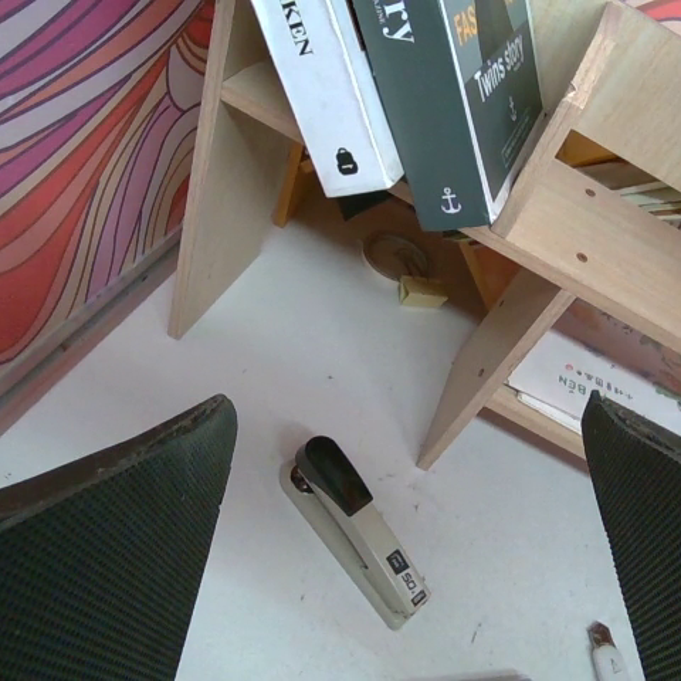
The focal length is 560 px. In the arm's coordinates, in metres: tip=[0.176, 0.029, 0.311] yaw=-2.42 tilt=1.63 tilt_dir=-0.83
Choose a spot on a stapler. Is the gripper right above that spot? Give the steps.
Stapler: pixel (324, 485)
Spot straight below the gripper: (226, 671)
Offset right in the picture ≈ 0.037 m
Offset up in the picture ≈ 0.114 m
Picture right, in the arm's axes = (cos(yaw), sin(yaw)) = (cos(-2.42), sin(-2.42)) = (-0.751, -0.661)
Picture up, in the arm's axes = (-sin(yaw), cos(yaw)) = (0.661, -0.751)
Move = offset right * picture right + offset up * picture up = 0.037 * (-0.751, -0.661) + 0.114 * (0.661, -0.751) = (0.048, -0.110) m
New position = tip + move = (0.176, 0.029) + (0.048, -0.110) = (0.224, -0.081) m
Length of the move = sqrt(0.048^2 + (-0.110)^2) = 0.120 m
Lined up (within 0.02 m)? 0.120 >= 0.02, so no
